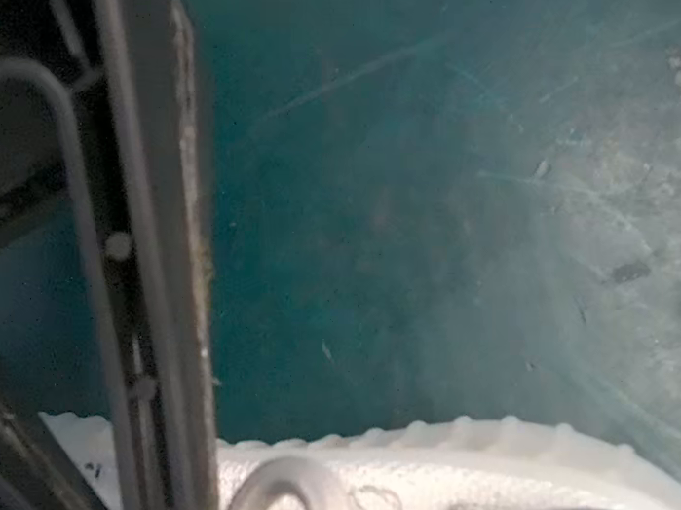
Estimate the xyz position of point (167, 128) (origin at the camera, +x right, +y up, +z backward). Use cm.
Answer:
(-1.9, 1.2, -7.0)

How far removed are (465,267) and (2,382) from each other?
11.8 cm

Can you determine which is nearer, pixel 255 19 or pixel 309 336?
pixel 309 336

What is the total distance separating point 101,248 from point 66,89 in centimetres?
1.5

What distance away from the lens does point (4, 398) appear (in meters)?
0.078

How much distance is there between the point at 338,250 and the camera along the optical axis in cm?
17.3

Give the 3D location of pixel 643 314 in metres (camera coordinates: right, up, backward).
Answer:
(0.066, -0.014, -0.168)

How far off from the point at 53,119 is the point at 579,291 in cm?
13.5

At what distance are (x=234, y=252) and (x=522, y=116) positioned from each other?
7.7 cm

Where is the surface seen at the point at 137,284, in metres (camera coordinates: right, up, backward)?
(-0.023, -0.003, -0.071)

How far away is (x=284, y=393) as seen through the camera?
0.164 meters

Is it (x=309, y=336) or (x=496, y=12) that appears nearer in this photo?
(x=309, y=336)

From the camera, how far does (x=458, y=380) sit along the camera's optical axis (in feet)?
0.540

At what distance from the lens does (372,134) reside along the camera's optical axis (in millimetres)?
181

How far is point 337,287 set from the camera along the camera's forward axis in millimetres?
171

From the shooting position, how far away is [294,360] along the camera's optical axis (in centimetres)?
16.6

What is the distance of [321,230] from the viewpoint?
17.5cm

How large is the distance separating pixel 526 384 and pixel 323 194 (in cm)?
6.5

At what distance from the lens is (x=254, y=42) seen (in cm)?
18.8

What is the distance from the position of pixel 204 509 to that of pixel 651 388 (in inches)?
4.80
